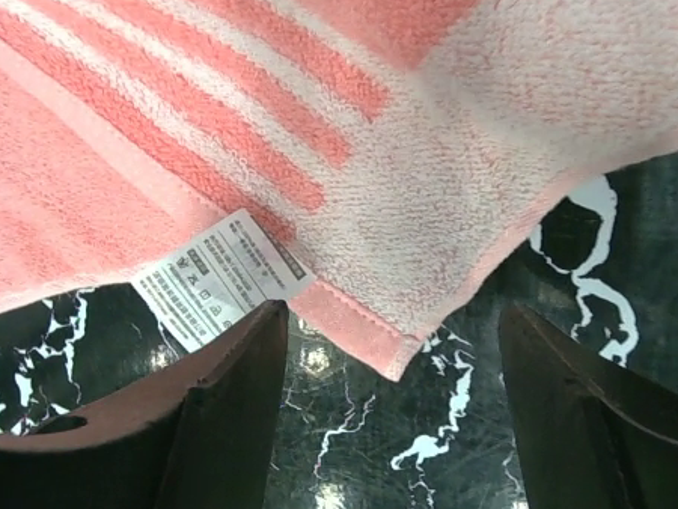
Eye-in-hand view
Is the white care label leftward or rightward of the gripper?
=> left
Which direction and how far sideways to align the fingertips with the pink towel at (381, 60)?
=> left: 0.3 cm
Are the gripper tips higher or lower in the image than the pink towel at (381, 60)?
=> lower
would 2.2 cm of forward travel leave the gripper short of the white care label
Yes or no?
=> yes
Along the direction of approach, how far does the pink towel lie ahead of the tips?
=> ~6.4 cm
